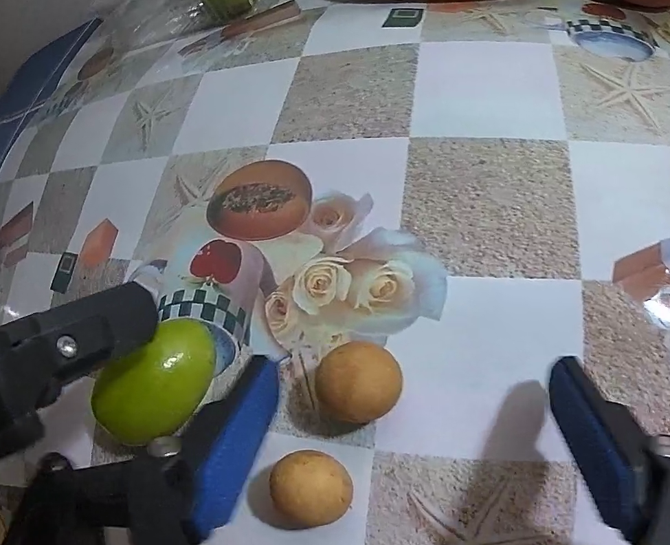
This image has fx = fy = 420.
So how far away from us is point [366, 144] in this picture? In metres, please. 0.175 metres
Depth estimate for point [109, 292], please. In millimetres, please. 107 millimetres
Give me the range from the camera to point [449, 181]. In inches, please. 6.2 inches
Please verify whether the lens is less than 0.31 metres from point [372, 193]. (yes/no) Yes
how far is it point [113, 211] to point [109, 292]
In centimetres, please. 13.2 centimetres
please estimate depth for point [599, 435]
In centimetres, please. 7.1 centimetres
